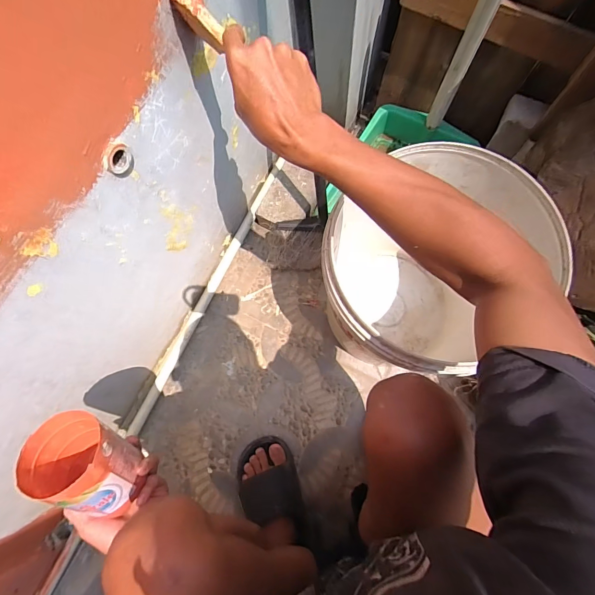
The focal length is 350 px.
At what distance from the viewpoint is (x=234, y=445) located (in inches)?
28.82

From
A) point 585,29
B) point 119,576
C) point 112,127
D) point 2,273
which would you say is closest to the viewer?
point 119,576

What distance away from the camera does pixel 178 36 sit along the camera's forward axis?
40.6cm

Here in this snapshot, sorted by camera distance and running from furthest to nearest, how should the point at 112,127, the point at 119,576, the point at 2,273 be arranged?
the point at 112,127
the point at 2,273
the point at 119,576

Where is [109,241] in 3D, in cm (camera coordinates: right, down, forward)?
(-24.4, -7.3, 45.4)

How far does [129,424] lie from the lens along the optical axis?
721 mm

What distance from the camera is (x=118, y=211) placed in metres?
0.445

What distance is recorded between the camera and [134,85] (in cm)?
38.3

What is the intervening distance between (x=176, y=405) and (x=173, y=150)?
0.517 m

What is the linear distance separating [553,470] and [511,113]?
0.775m

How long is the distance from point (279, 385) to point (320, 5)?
0.772 metres

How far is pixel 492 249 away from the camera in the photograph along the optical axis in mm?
297

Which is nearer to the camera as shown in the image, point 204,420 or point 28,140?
point 28,140

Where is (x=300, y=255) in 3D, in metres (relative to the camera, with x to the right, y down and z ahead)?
(0.006, -0.093, 0.786)

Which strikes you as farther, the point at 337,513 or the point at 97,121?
the point at 337,513

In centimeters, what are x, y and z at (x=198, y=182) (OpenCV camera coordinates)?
(-16.5, -19.3, 58.3)

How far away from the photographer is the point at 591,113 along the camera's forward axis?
0.503 meters

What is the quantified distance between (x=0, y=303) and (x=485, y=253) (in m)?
0.464

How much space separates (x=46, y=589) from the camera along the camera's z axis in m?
0.649

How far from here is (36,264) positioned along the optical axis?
370mm

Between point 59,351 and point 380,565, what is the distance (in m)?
0.443

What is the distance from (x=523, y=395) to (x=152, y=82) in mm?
477

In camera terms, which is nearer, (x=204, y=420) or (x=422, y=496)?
(x=422, y=496)
